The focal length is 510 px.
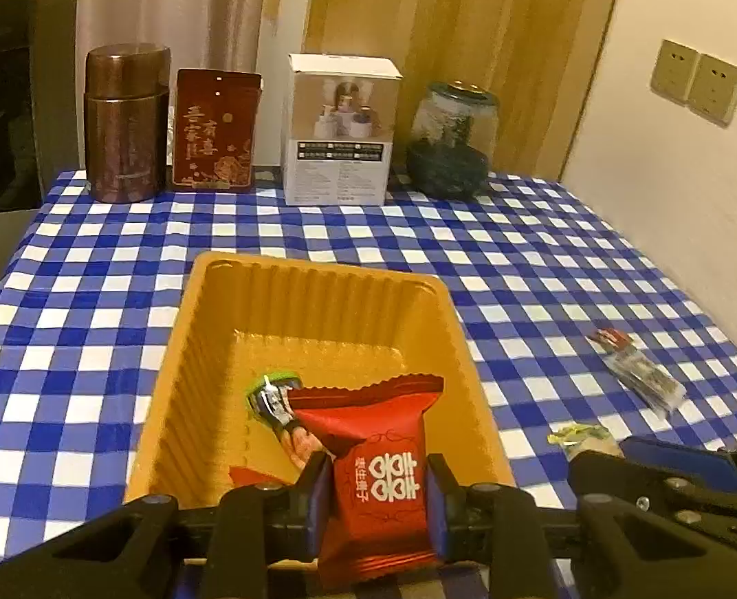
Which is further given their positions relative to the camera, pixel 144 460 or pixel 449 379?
pixel 449 379

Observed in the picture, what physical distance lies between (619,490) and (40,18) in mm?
902

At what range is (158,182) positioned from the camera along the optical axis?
0.628 meters

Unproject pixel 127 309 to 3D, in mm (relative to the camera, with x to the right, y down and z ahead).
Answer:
(-223, 6, 440)

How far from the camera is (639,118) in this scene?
0.719 meters

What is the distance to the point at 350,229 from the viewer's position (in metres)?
0.632

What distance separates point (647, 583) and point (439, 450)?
303mm

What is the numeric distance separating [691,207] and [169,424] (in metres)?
0.719

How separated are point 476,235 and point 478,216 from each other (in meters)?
0.061

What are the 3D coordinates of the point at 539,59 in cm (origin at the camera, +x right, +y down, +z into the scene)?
(28.4, -41.0, 76.7)

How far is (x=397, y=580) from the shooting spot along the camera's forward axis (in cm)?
27.5

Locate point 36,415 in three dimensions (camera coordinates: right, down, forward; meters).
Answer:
(-0.251, 0.082, 0.321)

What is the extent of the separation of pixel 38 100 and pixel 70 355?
1.797 feet

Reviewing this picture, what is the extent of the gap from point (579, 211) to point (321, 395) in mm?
794

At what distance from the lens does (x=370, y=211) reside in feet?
2.231

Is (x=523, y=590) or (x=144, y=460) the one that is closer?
(x=523, y=590)

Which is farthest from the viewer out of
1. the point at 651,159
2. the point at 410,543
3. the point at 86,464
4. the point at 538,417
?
the point at 651,159

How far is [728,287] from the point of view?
0.576 m

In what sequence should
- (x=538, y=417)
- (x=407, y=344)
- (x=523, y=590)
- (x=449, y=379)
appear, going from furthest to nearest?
(x=407, y=344) > (x=538, y=417) > (x=449, y=379) > (x=523, y=590)

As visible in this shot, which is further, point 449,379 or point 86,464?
point 449,379

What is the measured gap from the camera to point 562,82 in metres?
0.802

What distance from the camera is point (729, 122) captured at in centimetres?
54.9

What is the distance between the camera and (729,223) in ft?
1.871
